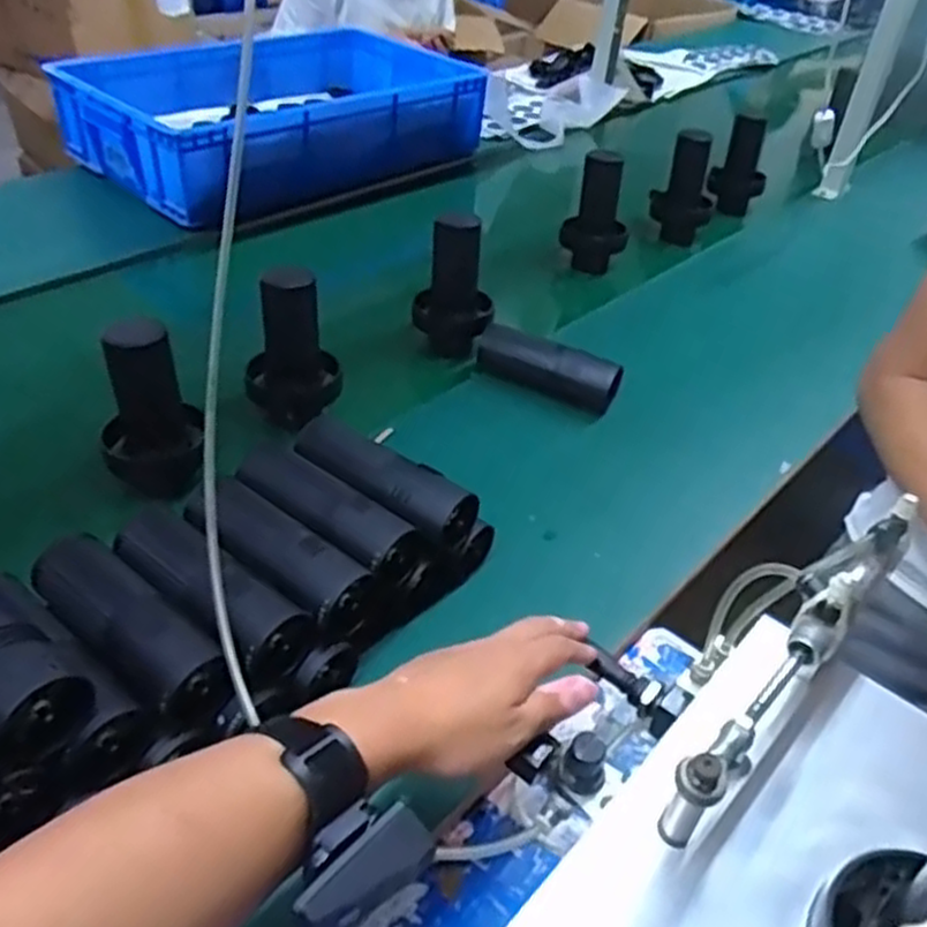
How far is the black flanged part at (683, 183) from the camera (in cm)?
131.8
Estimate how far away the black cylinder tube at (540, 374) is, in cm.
95.5
